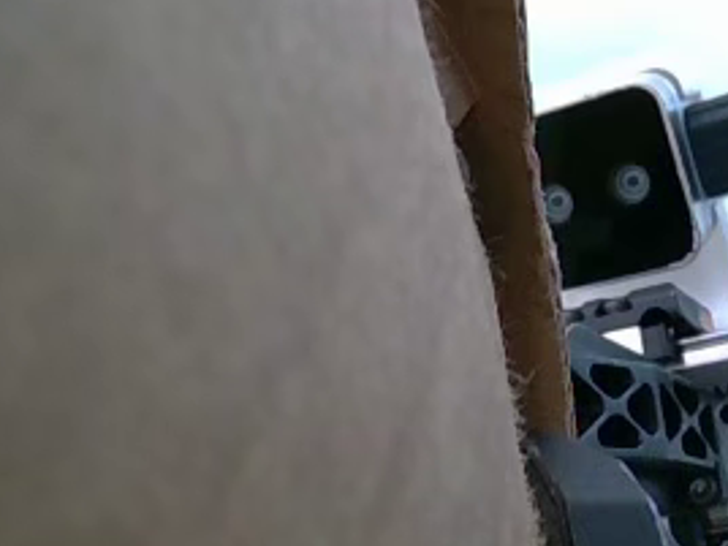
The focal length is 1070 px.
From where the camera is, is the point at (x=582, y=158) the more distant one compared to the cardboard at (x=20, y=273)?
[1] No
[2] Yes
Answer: 2
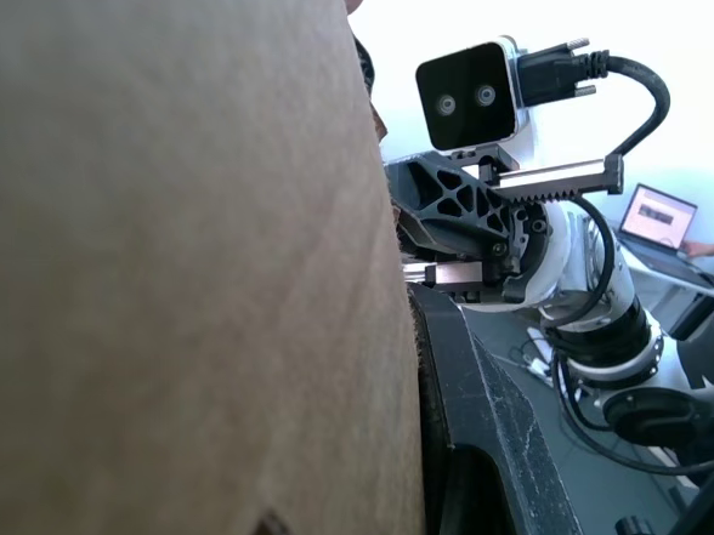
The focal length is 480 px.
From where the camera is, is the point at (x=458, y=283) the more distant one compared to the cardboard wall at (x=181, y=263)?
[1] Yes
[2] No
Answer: 1
